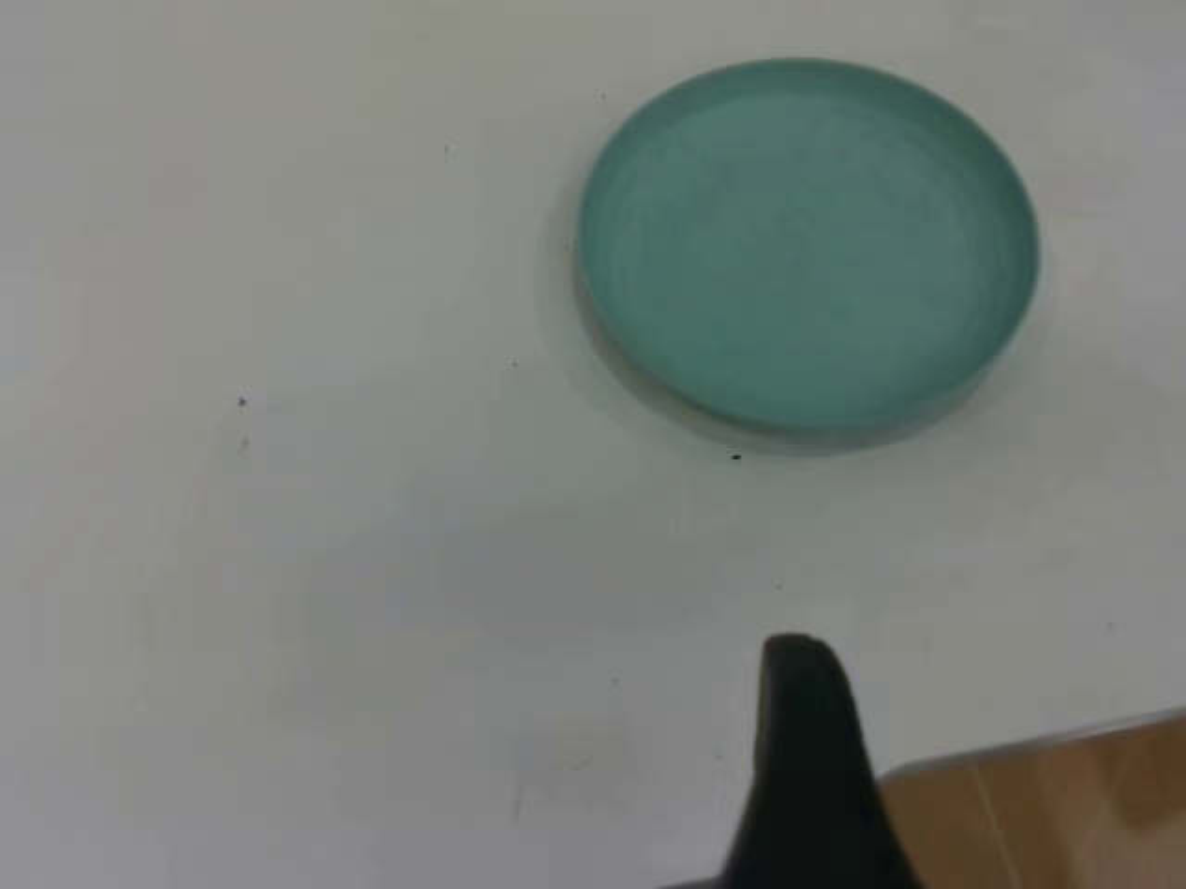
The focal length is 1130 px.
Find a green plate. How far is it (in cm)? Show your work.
Position in the image: (808, 241)
Edge pixels: (579, 244), (1036, 244)
Apparent size = 1036 - 579 = 457 px
Real size ≈ 20.0 cm
Distance from the camera = focal length × real size / apparent size = 1130 × 20.0 / 457 = 49.5 cm
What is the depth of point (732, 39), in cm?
58.1
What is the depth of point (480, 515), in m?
0.458
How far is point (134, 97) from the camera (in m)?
0.569
